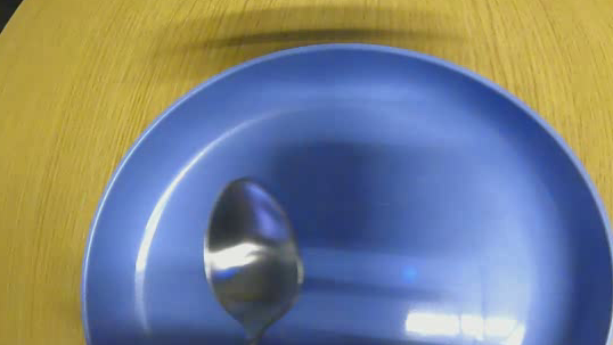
From the blue plate seen at (425, 170) to the wooden table seen at (50, 170) it is 0.220 m.
From the point at (436, 188) to the point at (409, 216) it is 0.017 m.
From the point at (279, 17) to the point at (408, 199) it is 0.140 m.
